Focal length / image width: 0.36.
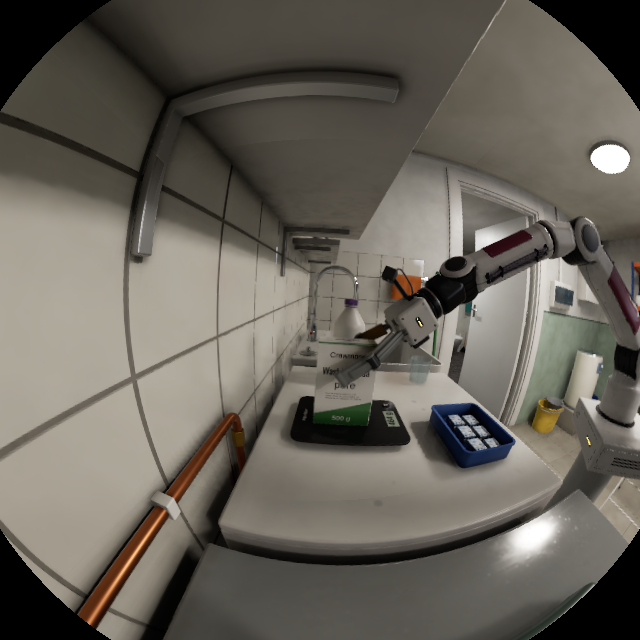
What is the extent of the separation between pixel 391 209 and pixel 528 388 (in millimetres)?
2043

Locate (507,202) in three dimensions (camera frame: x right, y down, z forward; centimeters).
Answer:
(155.2, -97.3, 128.1)

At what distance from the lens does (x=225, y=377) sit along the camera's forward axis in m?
0.305

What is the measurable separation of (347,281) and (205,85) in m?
1.369

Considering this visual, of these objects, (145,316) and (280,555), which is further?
(280,555)

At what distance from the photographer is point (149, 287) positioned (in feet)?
0.478

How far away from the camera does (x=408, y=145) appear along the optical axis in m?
0.178

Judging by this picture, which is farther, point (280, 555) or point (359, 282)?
point (359, 282)

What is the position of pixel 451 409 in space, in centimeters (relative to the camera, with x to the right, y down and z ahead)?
(29.5, 20.1, 43.3)

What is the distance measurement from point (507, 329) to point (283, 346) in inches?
85.20

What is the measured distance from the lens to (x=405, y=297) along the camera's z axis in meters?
0.390

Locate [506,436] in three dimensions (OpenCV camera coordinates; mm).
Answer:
(351, 219, 293)

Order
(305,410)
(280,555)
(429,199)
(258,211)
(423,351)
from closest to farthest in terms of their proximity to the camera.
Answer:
(280,555) → (258,211) → (305,410) → (423,351) → (429,199)

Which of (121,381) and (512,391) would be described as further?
(512,391)

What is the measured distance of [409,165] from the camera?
1.289 meters

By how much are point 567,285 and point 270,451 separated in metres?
2.639

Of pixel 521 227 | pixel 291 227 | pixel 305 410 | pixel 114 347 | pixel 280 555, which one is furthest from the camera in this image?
pixel 521 227

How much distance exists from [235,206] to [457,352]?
506.7 cm

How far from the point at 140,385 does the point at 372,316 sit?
4.625 feet

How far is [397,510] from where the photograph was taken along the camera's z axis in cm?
21.7

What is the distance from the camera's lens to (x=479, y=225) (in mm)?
2451

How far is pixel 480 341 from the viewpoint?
7.063ft

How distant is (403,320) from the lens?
13.62 inches
